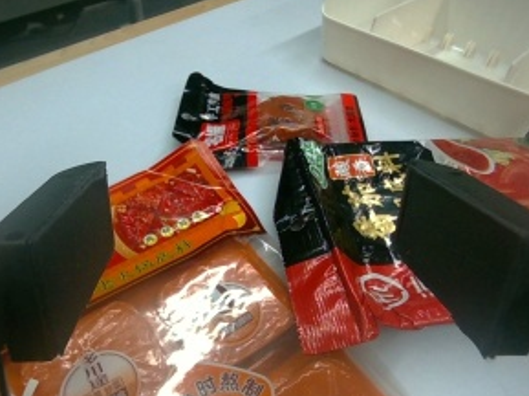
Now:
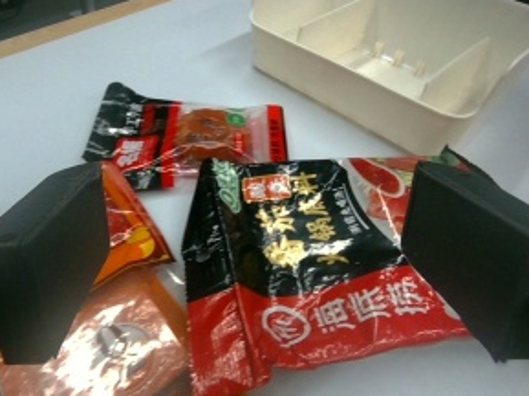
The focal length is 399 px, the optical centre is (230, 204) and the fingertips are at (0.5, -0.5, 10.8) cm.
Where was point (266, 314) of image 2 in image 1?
[363, 281]
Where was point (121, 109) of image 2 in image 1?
[201, 97]
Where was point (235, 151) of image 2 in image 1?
[317, 132]
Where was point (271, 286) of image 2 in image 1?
[364, 256]
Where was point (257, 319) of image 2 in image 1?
[357, 283]
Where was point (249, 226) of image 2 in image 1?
[338, 201]
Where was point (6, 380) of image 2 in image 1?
[124, 329]
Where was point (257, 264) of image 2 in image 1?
[349, 235]
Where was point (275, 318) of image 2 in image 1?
[371, 284]
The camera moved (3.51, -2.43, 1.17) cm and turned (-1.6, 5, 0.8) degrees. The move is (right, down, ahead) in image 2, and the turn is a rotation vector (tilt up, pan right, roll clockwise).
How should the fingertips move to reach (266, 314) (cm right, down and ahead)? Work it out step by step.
Same point in image 1: (363, 281)
Lens distortion: small
Without the rotation = (363, 281) rotated by (1.6, -5, -0.8) degrees = (326, 266)
Parallax in x = 326 - 266 = 60 px
Pixels from centre = 326 - 230 = 96 px
Depth = (focal length * move right - pixels from centre * move ahead) / parallax = (399 * 3.51 - 96 * 1.17) / 60 = (1400.49 - 112.32) / 60 = 1288.17 / 60 = 21.5 cm
Right of the camera = (x - centre x) * depth / focal length = (266 - 230) * 21.5 / 399 = 1.9 cm
Down from the camera = (y - centre y) * depth / focal length = (314 - 204) * 21.5 / 399 = 5.9 cm
Offset = (right, down, depth) - fingertips = (1.9, 5.9, 21.5) - (0.5, -0.5, 10.8) = (1.4, 6.4, 10.7) cm
Would the fingertips close on that exact spot? no
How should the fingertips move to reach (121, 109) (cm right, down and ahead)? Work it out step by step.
Same point in image 1: (201, 97)
Lens distortion: small
Without the rotation = (201, 97) rotated by (1.6, -5, -0.8) degrees = (164, 84)
Parallax in x = 164 - 121 = 43 px
Pixels from centre = 164 - 230 = -66 px
Depth = (focal length * move right - pixels from centre * move ahead) / parallax = (399 * 3.51 - (-66) * 1.17) / 43 = (1400.49 - (-77.22)) / 43 = 1477.71 / 43 = 34.4 cm
Right of the camera = (x - centre x) * depth / focal length = (121 - 230) * 34.4 / 399 = -9.4 cm
Down from the camera = (y - centre y) * depth / focal length = (109 - 204) * 34.4 / 399 = -8.2 cm
Offset = (right, down, depth) - fingertips = (-9.4, -8.2, 34.4) - (0.5, -0.5, 10.8) = (-9.9, -7.7, 23.6) cm
Would the fingertips close on that exact spot? no
